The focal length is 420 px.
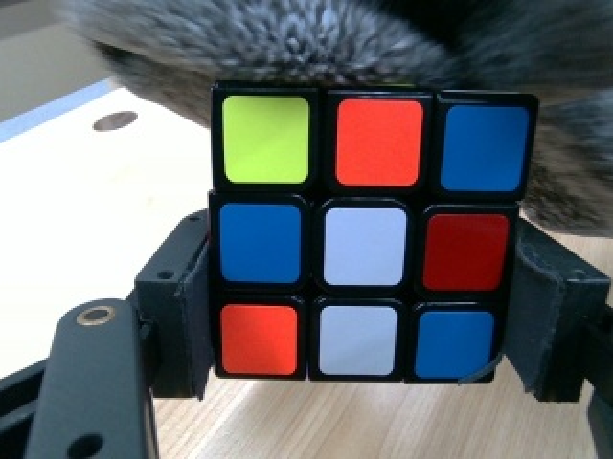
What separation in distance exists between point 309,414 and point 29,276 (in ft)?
0.681

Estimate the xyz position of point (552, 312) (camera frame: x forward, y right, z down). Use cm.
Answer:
(7.0, 4.2, 1.4)

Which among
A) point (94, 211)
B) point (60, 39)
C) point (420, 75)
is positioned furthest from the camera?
point (60, 39)

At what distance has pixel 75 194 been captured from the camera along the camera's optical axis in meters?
0.341

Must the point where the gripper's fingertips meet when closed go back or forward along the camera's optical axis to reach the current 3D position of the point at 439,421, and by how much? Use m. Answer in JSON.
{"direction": "forward", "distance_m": 0.057}

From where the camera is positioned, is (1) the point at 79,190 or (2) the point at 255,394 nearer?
(2) the point at 255,394

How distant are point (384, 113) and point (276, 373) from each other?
0.059 m

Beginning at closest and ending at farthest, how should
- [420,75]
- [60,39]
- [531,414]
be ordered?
[420,75], [531,414], [60,39]

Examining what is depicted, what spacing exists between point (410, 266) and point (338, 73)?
0.134 ft

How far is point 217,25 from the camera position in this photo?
0.083 metres

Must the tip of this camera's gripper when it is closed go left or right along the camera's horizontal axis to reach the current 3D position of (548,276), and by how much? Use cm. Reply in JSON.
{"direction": "right", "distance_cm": 3.2}

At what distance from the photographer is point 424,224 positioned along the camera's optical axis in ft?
0.273

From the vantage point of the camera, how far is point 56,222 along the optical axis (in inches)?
12.26

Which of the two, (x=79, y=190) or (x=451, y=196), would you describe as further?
(x=79, y=190)

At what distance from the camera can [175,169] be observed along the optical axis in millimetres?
354

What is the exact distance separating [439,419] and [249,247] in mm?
131

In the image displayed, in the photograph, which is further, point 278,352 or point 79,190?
point 79,190

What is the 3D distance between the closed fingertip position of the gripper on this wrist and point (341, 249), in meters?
0.029

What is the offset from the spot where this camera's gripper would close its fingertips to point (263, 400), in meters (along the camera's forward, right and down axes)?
(0.072, -0.029, 0.069)

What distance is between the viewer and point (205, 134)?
39.9 cm

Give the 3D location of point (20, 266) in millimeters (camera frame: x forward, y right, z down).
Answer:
(276, -192, 25)

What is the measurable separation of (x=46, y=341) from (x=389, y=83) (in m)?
0.232

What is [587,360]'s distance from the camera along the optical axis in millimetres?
70

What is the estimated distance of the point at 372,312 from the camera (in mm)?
88

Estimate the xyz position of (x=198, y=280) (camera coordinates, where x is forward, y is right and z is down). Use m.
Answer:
(0.079, -0.021, 0.010)

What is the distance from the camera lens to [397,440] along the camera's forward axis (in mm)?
166

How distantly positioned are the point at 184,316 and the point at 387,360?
0.045 metres
